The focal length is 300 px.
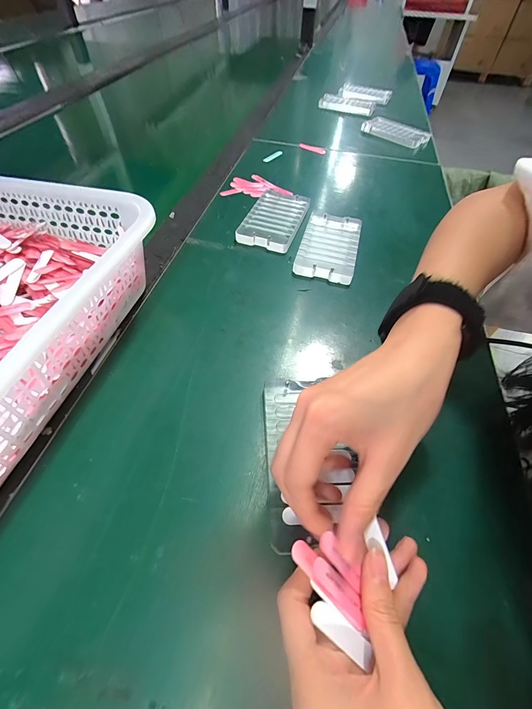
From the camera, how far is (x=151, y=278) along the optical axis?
0.334 meters

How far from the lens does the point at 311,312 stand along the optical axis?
315 mm

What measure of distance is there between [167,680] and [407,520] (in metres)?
0.165

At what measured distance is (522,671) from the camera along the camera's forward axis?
0.533 ft

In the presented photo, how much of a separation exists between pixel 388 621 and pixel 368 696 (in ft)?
0.091

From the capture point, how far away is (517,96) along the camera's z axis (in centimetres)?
157.4

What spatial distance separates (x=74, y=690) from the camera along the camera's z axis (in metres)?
0.153

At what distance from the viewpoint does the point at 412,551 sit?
0.547ft

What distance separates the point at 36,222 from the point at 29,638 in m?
0.347

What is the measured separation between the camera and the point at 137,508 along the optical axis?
0.661ft

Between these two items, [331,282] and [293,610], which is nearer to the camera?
[293,610]

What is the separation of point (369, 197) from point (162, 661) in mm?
517

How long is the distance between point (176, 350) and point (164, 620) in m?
0.189

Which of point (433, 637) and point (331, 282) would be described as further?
point (331, 282)

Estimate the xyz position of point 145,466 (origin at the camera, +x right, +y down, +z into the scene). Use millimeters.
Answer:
(-86, 80, 217)

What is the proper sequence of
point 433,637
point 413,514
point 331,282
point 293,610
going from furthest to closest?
1. point 331,282
2. point 413,514
3. point 433,637
4. point 293,610

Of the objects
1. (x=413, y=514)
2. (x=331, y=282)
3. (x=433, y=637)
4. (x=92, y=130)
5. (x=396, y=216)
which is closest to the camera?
(x=433, y=637)

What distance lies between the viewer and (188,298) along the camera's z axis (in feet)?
1.041

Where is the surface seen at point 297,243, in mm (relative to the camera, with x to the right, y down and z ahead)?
(38, -136, 372)

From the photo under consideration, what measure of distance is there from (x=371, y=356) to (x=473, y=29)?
1.870 metres

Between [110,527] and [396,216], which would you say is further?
[396,216]

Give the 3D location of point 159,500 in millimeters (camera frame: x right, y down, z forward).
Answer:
(-71, 99, 204)

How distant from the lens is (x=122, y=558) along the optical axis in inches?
7.29
